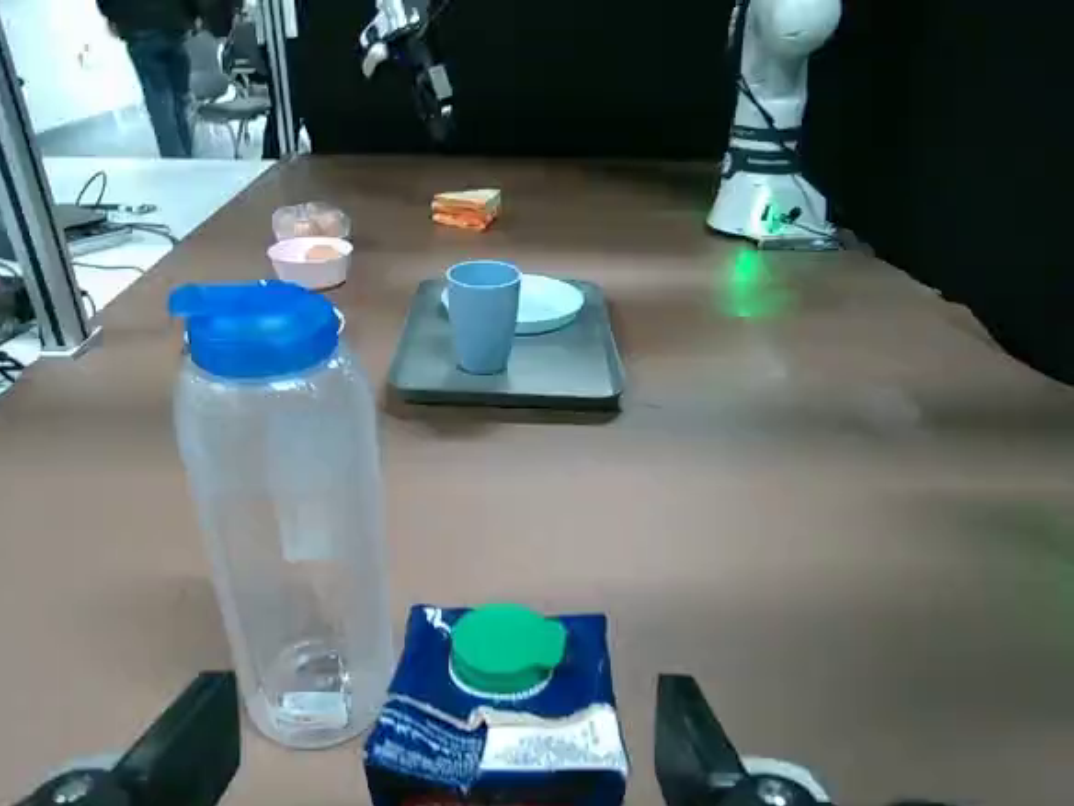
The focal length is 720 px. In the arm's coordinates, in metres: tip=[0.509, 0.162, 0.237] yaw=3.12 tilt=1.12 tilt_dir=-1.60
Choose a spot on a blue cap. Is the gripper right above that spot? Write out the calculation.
Blue cap: at (251, 330)
Spot straight below the gripper: (456, 803)
Error right in the picture: about -0.087 m
Error up in the picture: about 0.159 m
Picture right, in the arm's axes = (cos(yaw), sin(yaw)) = (cos(3.12), sin(3.12)) = (-1.000, 0.022)
Picture up, in the arm's axes = (-sin(yaw), cos(yaw)) = (-0.022, -1.000)
Move = error right * picture right + error up * picture up = -0.087 * (-1.000, 0.022) + 0.159 * (-0.022, -1.000) = (0.084, -0.161) m
New position = tip + move = (0.509, 0.162) + (0.084, -0.161) = (0.593, 0.001) m
Length of the move = sqrt(0.084^2 + (-0.161)^2) = 0.182 m
Lined up (within 0.02 m)? 0.182 >= 0.02, so no
